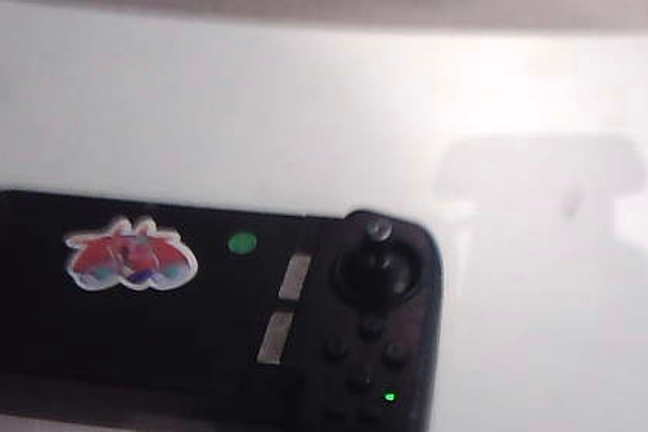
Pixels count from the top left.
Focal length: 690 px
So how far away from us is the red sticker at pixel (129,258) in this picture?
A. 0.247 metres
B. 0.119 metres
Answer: A
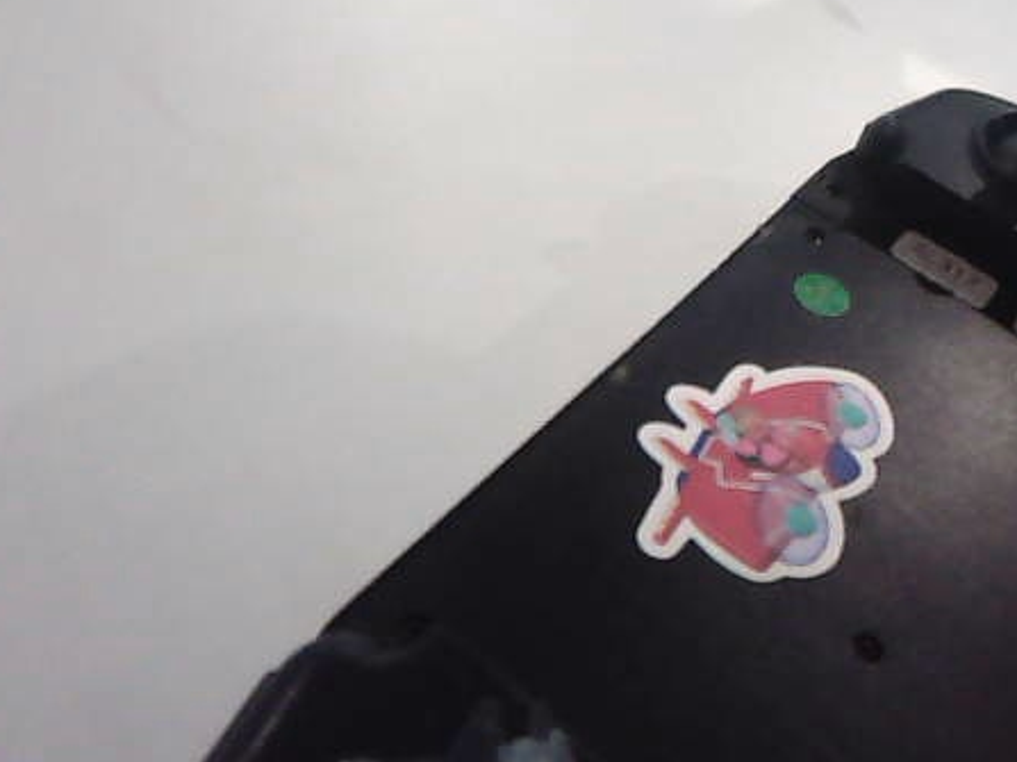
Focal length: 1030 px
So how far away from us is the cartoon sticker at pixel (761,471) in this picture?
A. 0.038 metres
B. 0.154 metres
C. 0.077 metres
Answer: B
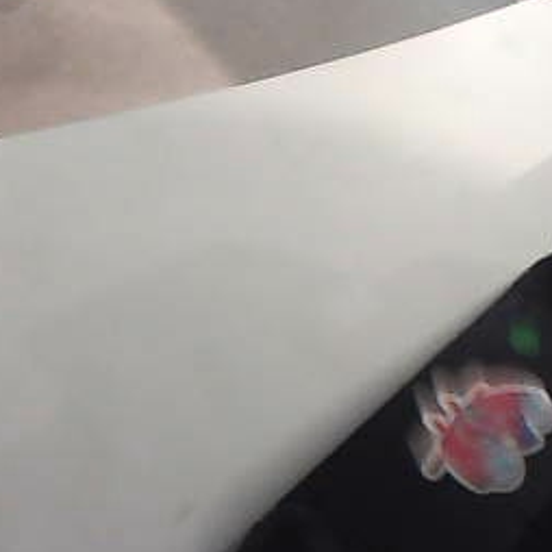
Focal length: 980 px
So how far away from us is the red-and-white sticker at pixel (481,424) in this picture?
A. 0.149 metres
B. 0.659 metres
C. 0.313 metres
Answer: C
